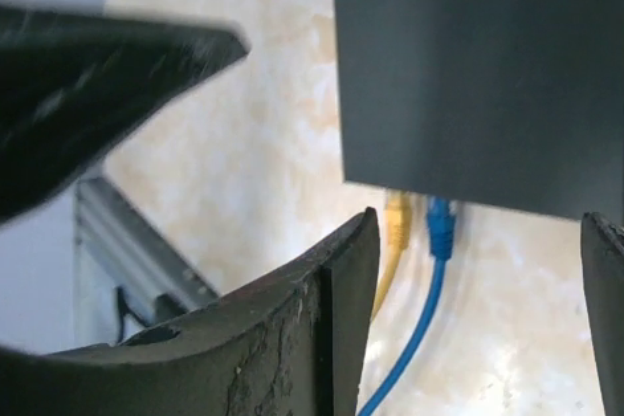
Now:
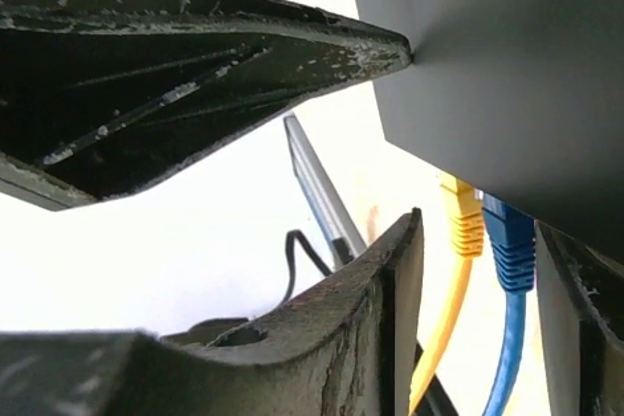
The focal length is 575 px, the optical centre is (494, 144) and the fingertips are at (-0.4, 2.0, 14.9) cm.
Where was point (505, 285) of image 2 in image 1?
[437, 258]
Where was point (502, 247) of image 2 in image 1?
[441, 233]
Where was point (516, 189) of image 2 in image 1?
[469, 192]
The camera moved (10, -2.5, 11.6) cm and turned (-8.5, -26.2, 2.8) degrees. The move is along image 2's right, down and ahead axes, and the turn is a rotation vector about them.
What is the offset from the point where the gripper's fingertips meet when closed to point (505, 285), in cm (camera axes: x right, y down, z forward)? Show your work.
Match in image 1: (437, 258)
Lens distortion: small
Without the rotation = (437, 258) rotated by (8.5, 26.2, -2.8) degrees = (712, 170)
Shift in x = 712 - 505 = 207 px
Pixels from centre = 712 - 494 = 218 px
Depth = (focal length * move right - pixels from centre * move ahead) / shift = (575 * 10 - 218 * 11.6) / 207 = (5750 - 2528.8) / 207 = 3221.2 / 207 = 15.6 cm
Right of the camera = (x - centre x) * depth / focal length = (505 - 494) * 15.6 / 575 = 0.3 cm
Down from the camera = (y - centre y) * depth / focal length = (285 - 144) * 15.6 / 575 = 3.8 cm
Offset = (right, down, depth) - fingertips = (0.3, 3.8, 15.6) - (-0.4, 2.0, 14.9) = (0.7, 1.8, 0.7) cm
Between the fingers? maybe
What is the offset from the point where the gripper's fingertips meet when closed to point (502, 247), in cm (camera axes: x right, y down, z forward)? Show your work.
Match in image 1: (441, 233)
Lens distortion: small
Without the rotation = (441, 233) rotated by (8.5, 26.2, -2.8) degrees = (716, 144)
Shift in x = 716 - 502 = 214 px
Pixels from centre = 716 - 494 = 222 px
Depth = (focal length * move right - pixels from centre * move ahead) / shift = (575 * 10 - 222 * 11.6) / 214 = (5750 - 2575.2) / 214 = 3174.8 / 214 = 14.8 cm
Right of the camera = (x - centre x) * depth / focal length = (502 - 494) * 14.8 / 575 = 0.2 cm
Down from the camera = (y - centre y) * depth / focal length = (247 - 144) * 14.8 / 575 = 2.7 cm
Offset = (right, down, depth) - fingertips = (0.2, 2.7, 14.8) - (-0.4, 2.0, 14.9) = (0.6, 0.7, -0.1) cm
Between the fingers? yes
